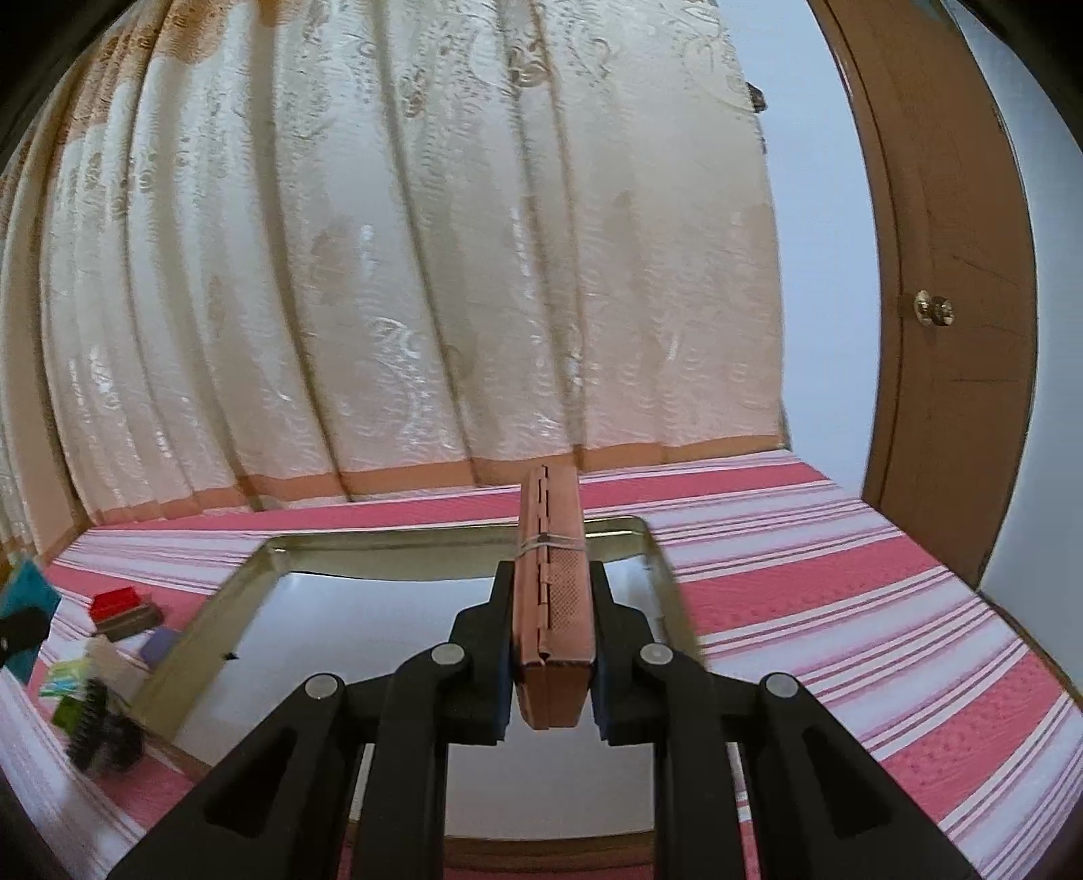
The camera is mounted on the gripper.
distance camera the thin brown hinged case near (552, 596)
Roughly 8.9 centimeters.

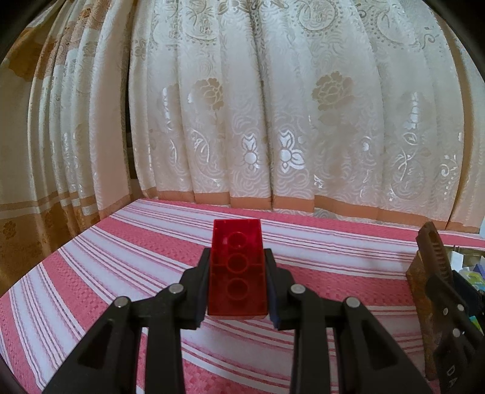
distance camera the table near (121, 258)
Roughly 25.6 centimeters.

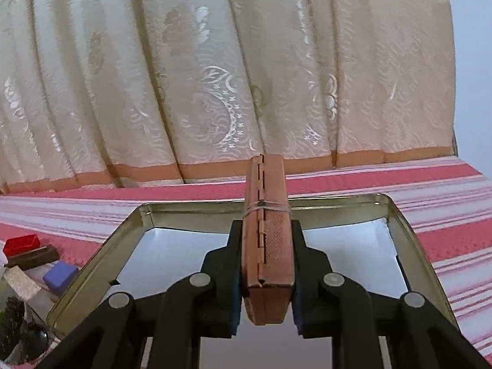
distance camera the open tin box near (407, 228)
Roughly 20.6 centimeters.

